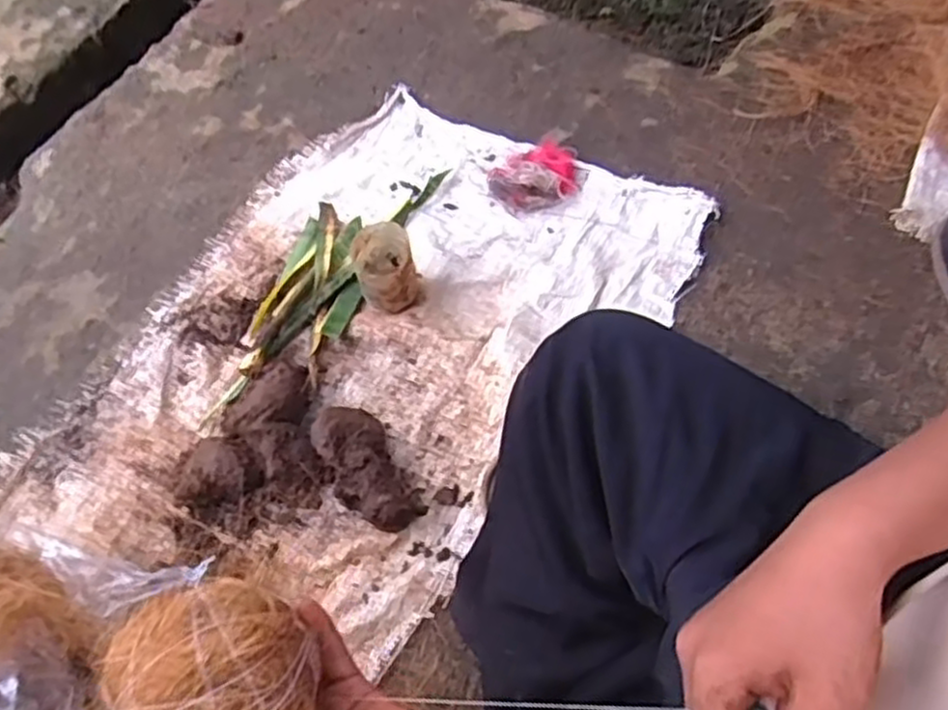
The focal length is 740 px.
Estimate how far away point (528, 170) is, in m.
0.94
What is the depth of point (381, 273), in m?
0.82
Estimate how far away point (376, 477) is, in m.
0.75
